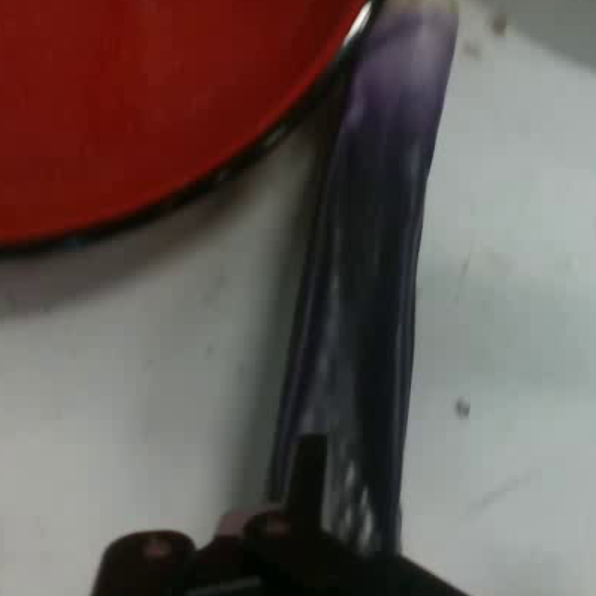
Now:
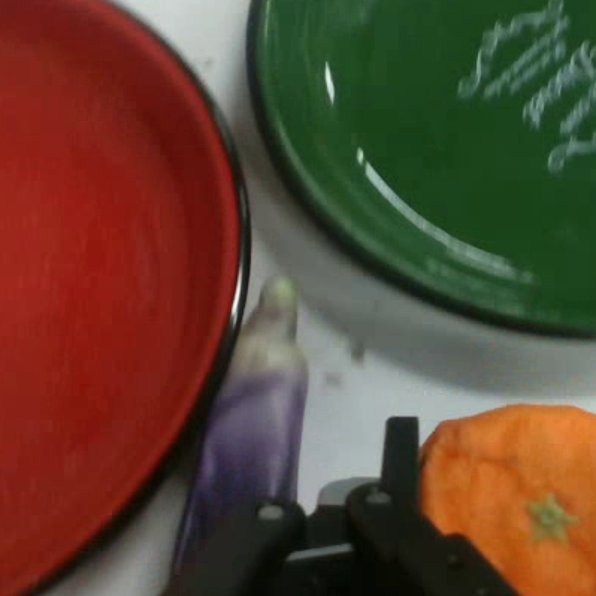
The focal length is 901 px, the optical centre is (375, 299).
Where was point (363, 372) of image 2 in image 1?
[504, 45]
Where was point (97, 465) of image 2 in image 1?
[224, 105]
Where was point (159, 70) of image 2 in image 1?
out of view
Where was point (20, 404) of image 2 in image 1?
[141, 37]
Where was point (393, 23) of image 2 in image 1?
out of view
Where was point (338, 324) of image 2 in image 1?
out of view
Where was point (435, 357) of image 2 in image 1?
[581, 37]
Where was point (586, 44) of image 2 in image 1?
out of view
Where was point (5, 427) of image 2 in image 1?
[125, 59]
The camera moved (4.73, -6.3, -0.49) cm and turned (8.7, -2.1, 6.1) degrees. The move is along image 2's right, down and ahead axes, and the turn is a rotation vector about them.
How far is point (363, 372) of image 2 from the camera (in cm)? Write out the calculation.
Same point in image 1: (504, 45)
Lens distortion: small
Without the rotation = (504, 45) rotated by (-8.7, 2.1, -6.1) degrees = (513, 173)
Parallax in y = 173 - 372 = -199 px
Pixels from centre = 173 - 299 = -126 px
Depth = (focal length · move down - pixels from centre · move ahead) / parallax = (901 · (-6.3) - (-126) · (-0.49)) / (-199) = (-5676.3 - 61.74) / (-199) = -5738.04 / (-199) = 28.8 cm
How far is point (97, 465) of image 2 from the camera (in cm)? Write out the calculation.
Same point in image 1: (224, 105)
Lens distortion: small
Without the rotation = (224, 105) rotated by (-8.7, 2.1, -6.1) degrees = (248, 260)
Parallax in y = 260 - 465 = -205 px
Pixels from centre = 260 - 299 = -39 px
Depth = (focal length · move down - pixels from centre · move ahead) / parallax = (901 · (-6.3) - (-39) · (-0.49)) / (-205) = (-5676.3 - 19.11) / (-205) = -5695.41 / (-205) = 27.8 cm
